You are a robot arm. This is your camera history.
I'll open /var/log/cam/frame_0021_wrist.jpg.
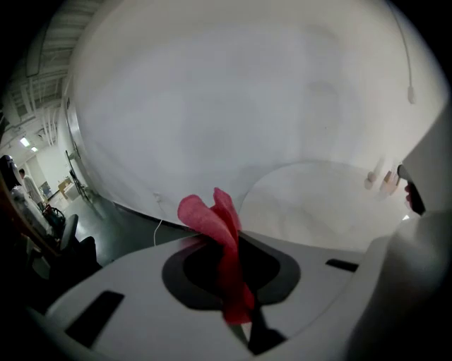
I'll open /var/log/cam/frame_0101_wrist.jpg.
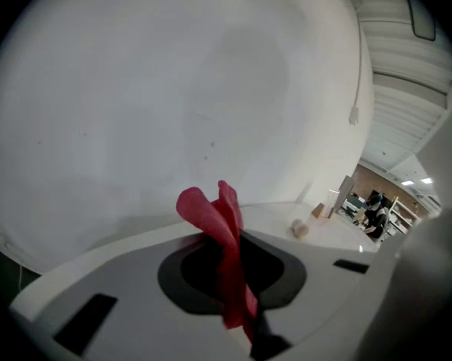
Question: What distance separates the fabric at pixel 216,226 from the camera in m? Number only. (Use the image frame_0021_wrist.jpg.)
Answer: 0.094

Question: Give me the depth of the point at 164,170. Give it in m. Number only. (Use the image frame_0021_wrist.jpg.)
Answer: 0.544

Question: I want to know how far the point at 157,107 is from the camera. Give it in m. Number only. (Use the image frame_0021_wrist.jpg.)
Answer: 0.365

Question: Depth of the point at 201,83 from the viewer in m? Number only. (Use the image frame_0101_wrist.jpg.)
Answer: 0.126

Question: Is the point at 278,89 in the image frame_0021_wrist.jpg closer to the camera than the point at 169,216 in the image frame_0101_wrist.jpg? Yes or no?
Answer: No

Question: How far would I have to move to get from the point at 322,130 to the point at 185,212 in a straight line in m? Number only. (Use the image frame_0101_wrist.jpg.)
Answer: 0.469

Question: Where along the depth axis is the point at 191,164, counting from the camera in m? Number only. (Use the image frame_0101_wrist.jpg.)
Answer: 0.184

